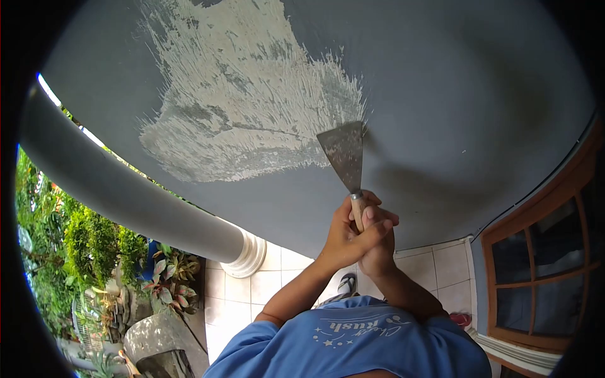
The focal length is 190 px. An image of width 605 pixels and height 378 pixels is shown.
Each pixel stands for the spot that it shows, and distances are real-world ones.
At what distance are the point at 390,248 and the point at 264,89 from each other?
257 mm

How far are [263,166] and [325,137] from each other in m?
0.132

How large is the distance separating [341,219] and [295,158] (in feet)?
0.373

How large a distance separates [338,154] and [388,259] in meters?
0.163

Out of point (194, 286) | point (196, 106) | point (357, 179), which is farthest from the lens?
point (194, 286)

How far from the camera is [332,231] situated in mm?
278

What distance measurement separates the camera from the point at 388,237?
24.5 centimetres

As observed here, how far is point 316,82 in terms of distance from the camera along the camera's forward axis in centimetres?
17.3

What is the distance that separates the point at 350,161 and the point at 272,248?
1453 millimetres

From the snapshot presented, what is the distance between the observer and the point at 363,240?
0.237m

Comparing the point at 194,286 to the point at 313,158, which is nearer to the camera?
the point at 313,158

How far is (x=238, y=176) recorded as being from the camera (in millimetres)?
332

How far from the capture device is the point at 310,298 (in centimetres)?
31.6

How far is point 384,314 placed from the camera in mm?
265

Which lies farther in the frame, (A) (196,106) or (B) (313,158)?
(B) (313,158)

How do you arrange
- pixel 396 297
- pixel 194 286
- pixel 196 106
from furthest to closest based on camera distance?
pixel 194 286
pixel 396 297
pixel 196 106

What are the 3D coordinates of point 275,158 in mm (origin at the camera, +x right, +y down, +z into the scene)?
(-55, -54, 289)

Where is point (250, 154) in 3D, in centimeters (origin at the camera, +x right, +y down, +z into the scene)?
(-9.2, -5.8, 27.6)

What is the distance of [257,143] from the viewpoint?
255 millimetres

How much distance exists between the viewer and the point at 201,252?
1344 millimetres

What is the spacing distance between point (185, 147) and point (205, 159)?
4.2 cm

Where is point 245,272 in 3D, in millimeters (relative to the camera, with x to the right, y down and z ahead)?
(-563, 674, 1485)

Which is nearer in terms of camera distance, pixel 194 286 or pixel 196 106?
pixel 196 106
